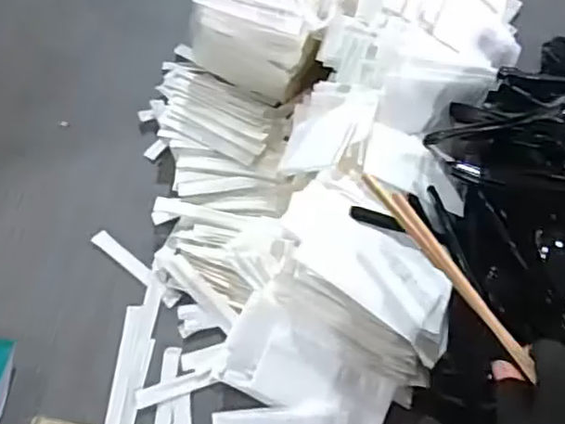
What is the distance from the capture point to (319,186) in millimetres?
459

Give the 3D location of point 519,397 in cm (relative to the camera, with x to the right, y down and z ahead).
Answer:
(13.8, 10.7, 37.7)

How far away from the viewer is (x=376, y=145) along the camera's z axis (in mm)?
463

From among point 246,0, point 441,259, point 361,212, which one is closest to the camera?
point 441,259

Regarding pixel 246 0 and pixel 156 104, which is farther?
pixel 156 104

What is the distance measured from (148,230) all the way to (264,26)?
199mm

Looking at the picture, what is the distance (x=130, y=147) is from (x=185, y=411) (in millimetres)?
238

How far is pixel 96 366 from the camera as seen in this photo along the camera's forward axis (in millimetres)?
499

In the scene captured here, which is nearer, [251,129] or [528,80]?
[528,80]

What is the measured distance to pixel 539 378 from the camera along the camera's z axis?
0.372 meters

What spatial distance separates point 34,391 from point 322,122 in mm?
294

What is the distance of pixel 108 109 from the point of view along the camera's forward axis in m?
0.601

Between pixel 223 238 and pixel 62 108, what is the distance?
0.216 m

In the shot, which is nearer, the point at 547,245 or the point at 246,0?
the point at 547,245

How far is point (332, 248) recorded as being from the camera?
435 mm

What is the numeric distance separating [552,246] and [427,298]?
9.0 cm

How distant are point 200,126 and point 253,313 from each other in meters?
0.178

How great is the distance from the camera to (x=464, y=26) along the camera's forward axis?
0.518 m

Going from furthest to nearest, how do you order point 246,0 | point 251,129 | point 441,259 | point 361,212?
point 251,129, point 246,0, point 361,212, point 441,259

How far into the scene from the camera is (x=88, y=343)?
50.7 cm

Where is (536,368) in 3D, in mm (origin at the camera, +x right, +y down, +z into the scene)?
(150, 91, 379)

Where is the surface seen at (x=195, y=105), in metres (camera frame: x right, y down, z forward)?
(-0.078, -0.096, 0.562)

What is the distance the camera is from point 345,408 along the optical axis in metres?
0.448
